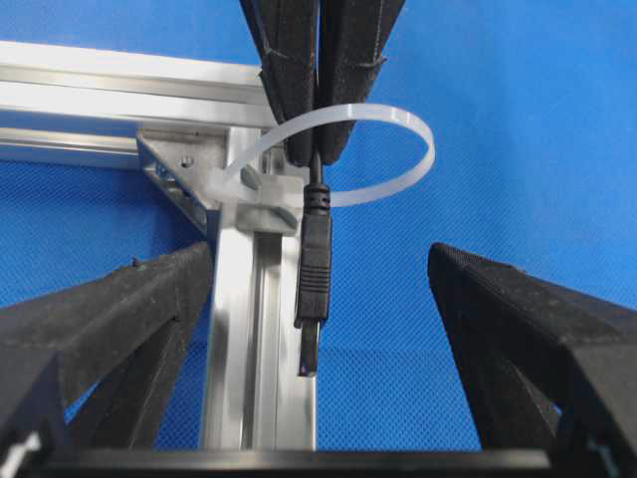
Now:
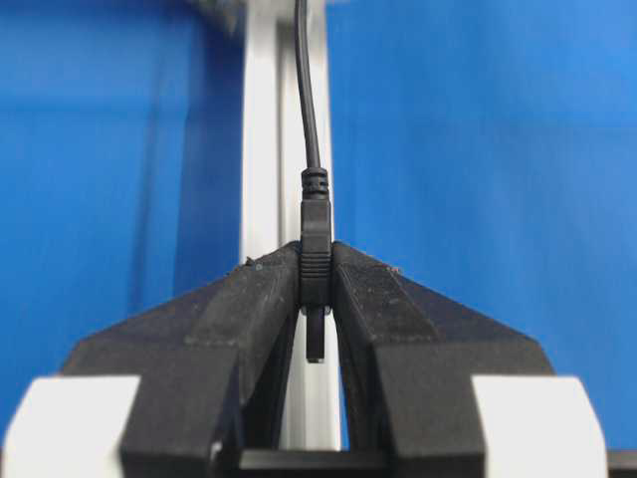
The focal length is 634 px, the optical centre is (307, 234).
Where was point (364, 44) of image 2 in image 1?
[369, 245]
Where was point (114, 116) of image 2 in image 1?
hidden
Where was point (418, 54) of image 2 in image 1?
hidden
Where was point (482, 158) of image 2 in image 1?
hidden
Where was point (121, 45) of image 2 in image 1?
[64, 245]
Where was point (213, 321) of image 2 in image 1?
on the gripper
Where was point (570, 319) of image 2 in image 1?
out of view
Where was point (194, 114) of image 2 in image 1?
hidden
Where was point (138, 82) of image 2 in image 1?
hidden
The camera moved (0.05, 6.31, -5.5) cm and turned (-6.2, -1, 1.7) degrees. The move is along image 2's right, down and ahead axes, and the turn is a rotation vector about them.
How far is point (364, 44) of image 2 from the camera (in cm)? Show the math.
In image 1: (369, 245)
Lens distortion: small
Corrected for the turn = (369, 245) rotated by (6.2, 1, -1.7) degrees = (380, 174)
Disparity in y = 174 − 44 = 130 px
Pixels from centre = 174 − 234 = -60 px
Depth = (focal length × move down − pixels from centre × move ahead) / disparity = (634 × 6.31 − (-60) × (-5.5)) / 130 = (4000.54 − 330) / 130 = 3670.54 / 130 = 28.2 cm
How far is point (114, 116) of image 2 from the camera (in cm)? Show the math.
In image 1: hidden, so can't triangulate
Depth by eye ≈ 25.0 cm
